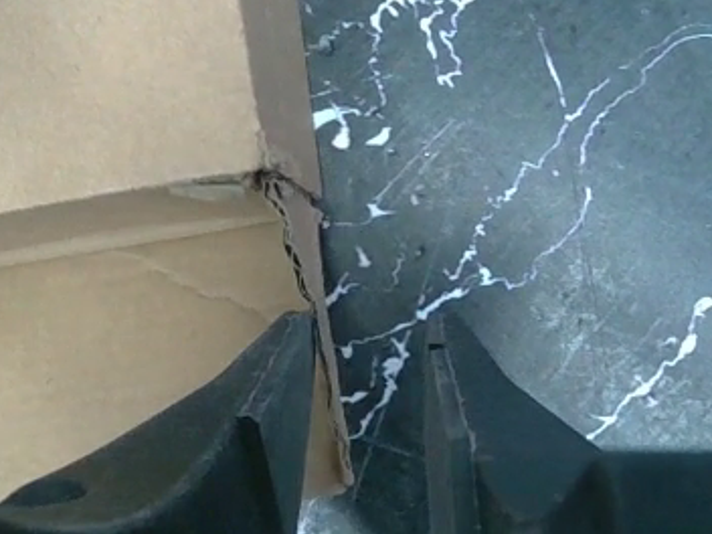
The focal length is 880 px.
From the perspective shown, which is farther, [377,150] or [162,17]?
[377,150]

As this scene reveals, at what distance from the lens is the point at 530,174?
0.626 feet

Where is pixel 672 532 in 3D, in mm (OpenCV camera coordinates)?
(13, 11, 37)

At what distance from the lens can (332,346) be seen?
196 millimetres

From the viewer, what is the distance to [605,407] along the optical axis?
0.189 metres

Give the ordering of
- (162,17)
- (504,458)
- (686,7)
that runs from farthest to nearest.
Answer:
(686,7), (162,17), (504,458)

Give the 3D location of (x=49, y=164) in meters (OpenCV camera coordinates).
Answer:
(-0.047, -0.016, 0.137)

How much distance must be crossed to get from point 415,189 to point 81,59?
81 millimetres

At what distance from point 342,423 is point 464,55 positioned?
86 mm

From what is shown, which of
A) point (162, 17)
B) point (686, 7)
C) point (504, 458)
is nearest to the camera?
point (504, 458)

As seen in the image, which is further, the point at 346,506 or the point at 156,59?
the point at 346,506

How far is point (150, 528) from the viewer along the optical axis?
0.217ft

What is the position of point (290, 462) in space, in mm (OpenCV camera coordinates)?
(-10, 31, 141)

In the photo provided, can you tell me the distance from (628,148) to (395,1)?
0.061m

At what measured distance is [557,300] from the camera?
190 millimetres

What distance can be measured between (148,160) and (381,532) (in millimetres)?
102

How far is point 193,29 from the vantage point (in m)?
0.134

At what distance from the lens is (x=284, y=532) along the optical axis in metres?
0.133

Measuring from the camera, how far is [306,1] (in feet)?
0.646

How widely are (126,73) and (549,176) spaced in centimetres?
9.6

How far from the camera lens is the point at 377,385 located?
0.638 ft

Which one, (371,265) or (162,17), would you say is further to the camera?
(371,265)

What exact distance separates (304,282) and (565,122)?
67 mm
